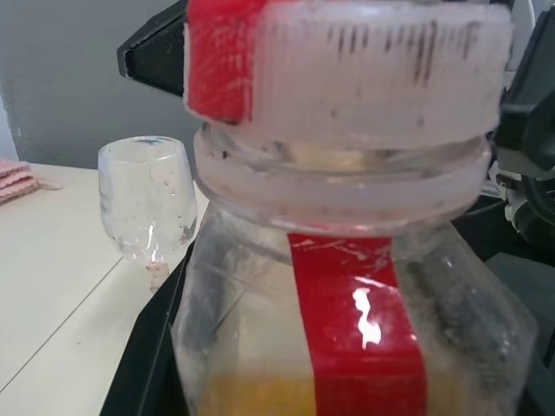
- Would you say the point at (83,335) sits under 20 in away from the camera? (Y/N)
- Y.
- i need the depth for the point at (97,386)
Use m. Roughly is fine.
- About 0.30 m.
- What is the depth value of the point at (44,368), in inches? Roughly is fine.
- About 12 in.
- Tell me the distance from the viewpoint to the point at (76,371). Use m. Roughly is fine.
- About 0.31 m.
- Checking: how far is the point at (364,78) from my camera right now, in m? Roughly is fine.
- About 0.06 m.
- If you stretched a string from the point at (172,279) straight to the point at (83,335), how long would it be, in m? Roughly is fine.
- About 0.32 m.
